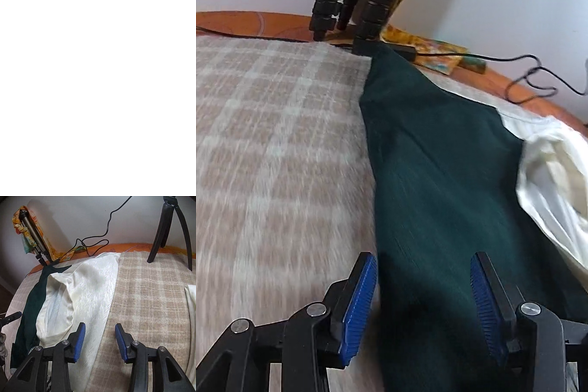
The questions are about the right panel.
<question>Which has more distance from the camera: point 232,114 or the folded tripod legs seen at 351,3?</question>
<answer>the folded tripod legs seen at 351,3</answer>
<question>Point 277,141 from the folded tripod legs seen at 351,3, distance?</question>
<answer>roughly 18.4 cm</answer>
<question>What depth does the camera see point 220,255 at?</question>
<answer>roughly 10.6 cm</answer>
<question>Is point 524,346 nearer the camera than point 277,141, or is it the reverse?</question>
<answer>point 524,346</answer>
<question>How far from the camera would you say point 430,203 is?</question>
<answer>roughly 14.5 cm</answer>
